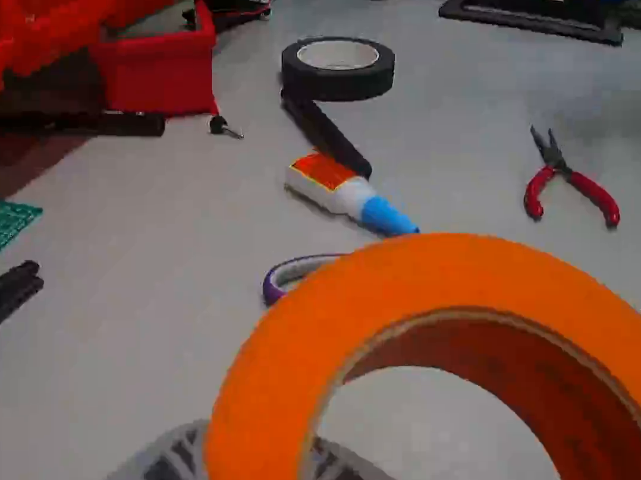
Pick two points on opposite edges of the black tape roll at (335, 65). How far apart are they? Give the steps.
Real size ≈ 10.6 cm
Opposite edges: (280, 68), (393, 68)
Size in the image = 393 − 280 = 113 px
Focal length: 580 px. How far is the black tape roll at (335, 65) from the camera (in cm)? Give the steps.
Distance = focal length × real size ÷ size in the image = 580 × 10.6 ÷ 113 = 54.4 cm
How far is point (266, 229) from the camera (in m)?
0.384
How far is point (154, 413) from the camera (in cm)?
27.5
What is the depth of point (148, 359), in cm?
30.1
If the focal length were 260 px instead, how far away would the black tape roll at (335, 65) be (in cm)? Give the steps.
Distance = focal length × real size ÷ size in the image = 260 × 10.6 ÷ 113 = 24.4 cm
